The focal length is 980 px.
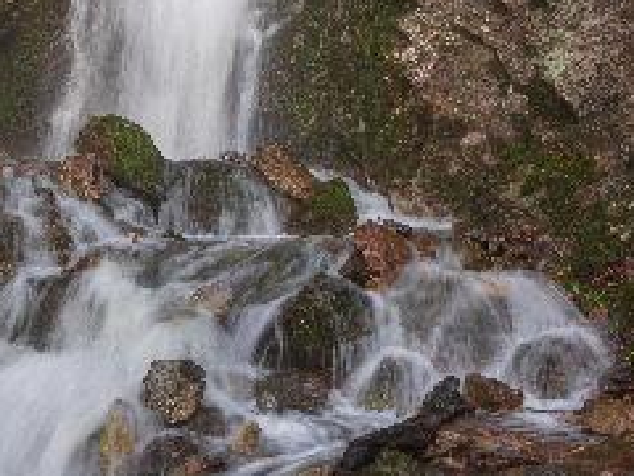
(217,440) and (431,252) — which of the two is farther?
(431,252)

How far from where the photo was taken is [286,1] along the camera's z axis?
13.2 meters

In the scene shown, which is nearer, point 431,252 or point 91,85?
point 431,252

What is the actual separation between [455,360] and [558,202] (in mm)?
2203

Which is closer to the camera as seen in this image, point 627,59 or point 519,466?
point 519,466

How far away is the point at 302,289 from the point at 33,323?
239cm

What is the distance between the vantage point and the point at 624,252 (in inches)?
354

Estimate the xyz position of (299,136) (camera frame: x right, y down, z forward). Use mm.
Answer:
(-231, -1266, 12237)

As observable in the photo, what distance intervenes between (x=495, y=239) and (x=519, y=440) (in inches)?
123

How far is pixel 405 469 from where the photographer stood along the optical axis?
20.7ft

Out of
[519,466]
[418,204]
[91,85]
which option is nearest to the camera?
[519,466]

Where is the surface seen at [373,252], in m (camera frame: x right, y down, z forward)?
(0.47, 0.12, 8.93)

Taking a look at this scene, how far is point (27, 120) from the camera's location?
42.5 feet

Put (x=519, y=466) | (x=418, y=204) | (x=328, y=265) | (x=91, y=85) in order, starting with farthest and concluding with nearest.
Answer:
(x=91, y=85) → (x=418, y=204) → (x=328, y=265) → (x=519, y=466)

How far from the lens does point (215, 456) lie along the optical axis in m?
6.65

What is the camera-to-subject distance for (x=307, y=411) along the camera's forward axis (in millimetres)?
7527

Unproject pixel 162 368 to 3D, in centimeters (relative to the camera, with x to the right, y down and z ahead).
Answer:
(-113, 96, 714)

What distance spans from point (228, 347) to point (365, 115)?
14.6 ft

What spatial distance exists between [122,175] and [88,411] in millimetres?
4072

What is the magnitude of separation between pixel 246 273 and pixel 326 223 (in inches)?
77.2

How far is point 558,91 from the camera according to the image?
9702 mm

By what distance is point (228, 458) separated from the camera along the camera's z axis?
21.8ft

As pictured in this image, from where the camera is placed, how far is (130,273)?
8.87m
